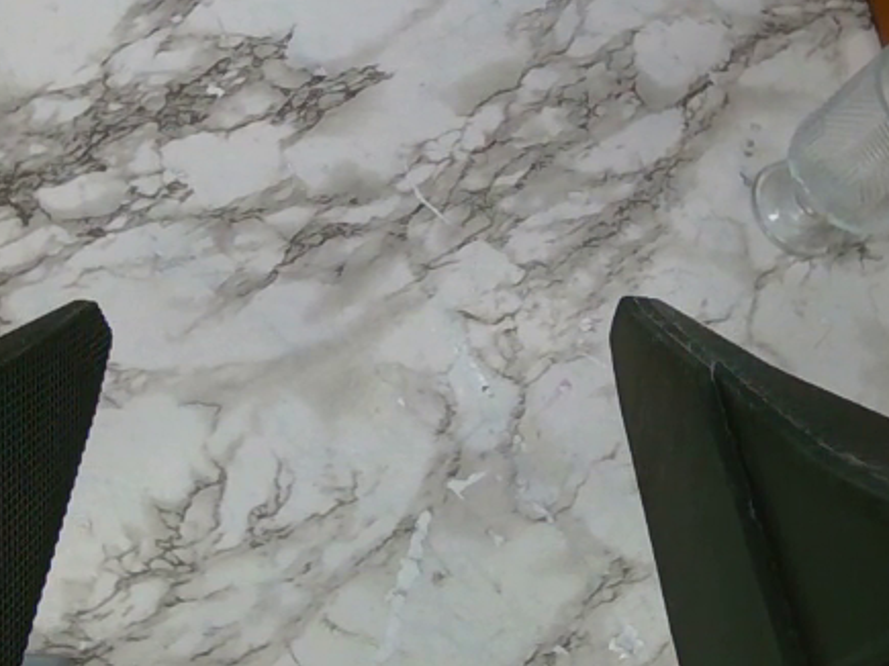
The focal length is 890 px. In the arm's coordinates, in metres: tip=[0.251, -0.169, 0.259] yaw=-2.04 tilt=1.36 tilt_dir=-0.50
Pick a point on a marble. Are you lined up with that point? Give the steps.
Marble: at (370, 62)
Spot straight below the gripper: (279, 528)
Gap right in the image ≈ 0.034 m
Gap up in the image ≈ 0.235 m
Image right, in the arm's axes = (cos(yaw), sin(yaw)) = (cos(-2.04), sin(-2.04)) = (-0.452, -0.892)
Image up, in the arm's axes = (-sin(yaw), cos(yaw)) = (0.892, -0.452)
Move = gap right × image right + gap up × image up = 0.034 × (-0.452, -0.892) + 0.235 × (0.892, -0.452) = (0.194, -0.137) m
Goal = tip + move = (0.251, -0.169) + (0.194, -0.137) = (0.445, -0.306) m
Length of the move = √(0.194² + (-0.137)²) = 0.237 m
Lined up (within 0.02 m)? 0.237 ≥ 0.02, so no
